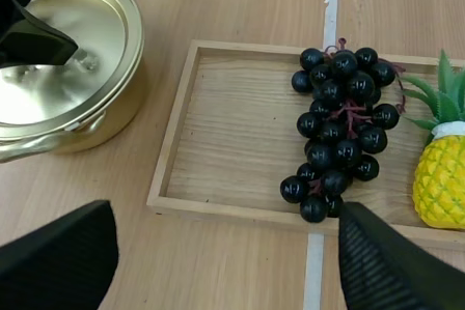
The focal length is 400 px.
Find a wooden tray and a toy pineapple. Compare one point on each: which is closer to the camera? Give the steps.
Wooden tray: at (234, 142), depth ~ 34.9 cm
Toy pineapple: at (458, 191), depth ~ 26.1 cm
Compare the depths: 26.1 < 34.9
Closer to the camera: toy pineapple
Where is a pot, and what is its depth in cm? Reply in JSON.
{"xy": [33, 110], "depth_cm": 30.2}
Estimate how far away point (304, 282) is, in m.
0.30
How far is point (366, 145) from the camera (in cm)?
29.6
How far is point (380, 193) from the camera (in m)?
0.32
